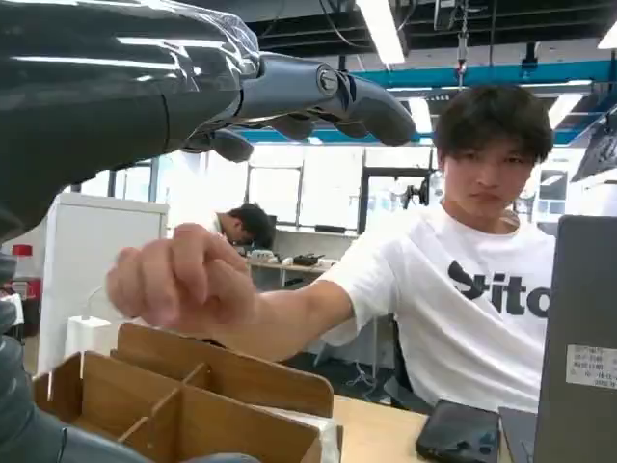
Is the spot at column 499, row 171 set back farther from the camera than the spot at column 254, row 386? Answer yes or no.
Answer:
Yes.
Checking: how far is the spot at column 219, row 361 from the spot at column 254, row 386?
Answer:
Approx. 0.032 m.
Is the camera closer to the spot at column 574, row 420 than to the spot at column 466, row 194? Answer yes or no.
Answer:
Yes.
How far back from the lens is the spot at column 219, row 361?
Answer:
Approx. 0.281 m.
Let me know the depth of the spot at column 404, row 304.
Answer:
Approx. 0.787 m.
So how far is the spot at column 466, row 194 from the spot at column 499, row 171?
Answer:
Approx. 0.072 m.
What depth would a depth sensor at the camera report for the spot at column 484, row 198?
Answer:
Approx. 0.767 m.
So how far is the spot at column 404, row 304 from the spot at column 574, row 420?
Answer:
Approx. 0.480 m.
